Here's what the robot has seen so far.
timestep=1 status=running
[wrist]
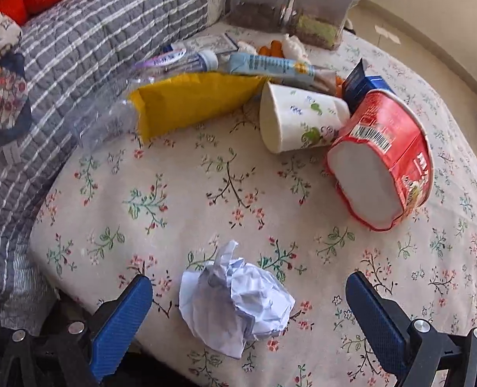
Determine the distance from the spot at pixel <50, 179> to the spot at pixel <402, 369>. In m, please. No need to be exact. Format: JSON {"estimate_m": 0.33}
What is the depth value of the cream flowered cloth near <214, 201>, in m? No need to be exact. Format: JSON {"estimate_m": 0.22}
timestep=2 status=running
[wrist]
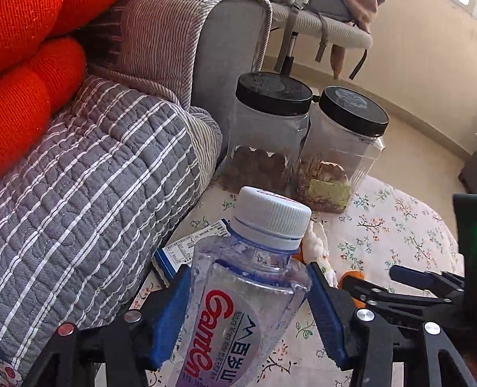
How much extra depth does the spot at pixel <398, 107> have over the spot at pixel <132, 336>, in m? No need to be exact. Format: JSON {"estimate_m": 1.28}
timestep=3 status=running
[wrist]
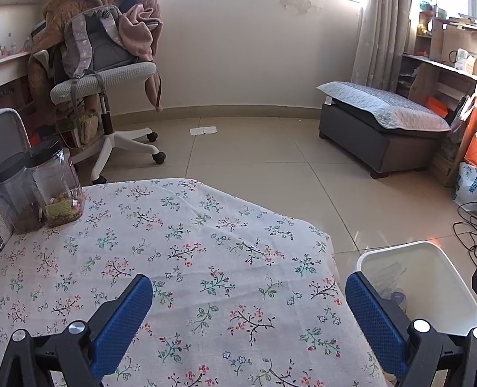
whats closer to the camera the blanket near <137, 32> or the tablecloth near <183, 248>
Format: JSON {"estimate": "tablecloth"}
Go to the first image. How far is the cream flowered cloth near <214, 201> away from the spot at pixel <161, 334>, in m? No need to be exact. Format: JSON {"estimate_m": 0.13}
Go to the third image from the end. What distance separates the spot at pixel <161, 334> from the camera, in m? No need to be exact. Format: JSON {"estimate_m": 0.17}
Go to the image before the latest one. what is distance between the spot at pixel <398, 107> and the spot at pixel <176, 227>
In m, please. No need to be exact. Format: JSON {"estimate_m": 1.72}
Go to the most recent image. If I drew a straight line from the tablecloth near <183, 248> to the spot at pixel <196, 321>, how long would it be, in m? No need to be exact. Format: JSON {"estimate_m": 0.13}
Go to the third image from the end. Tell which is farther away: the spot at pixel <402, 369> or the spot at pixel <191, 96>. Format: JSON {"estimate": "spot at pixel <191, 96>"}
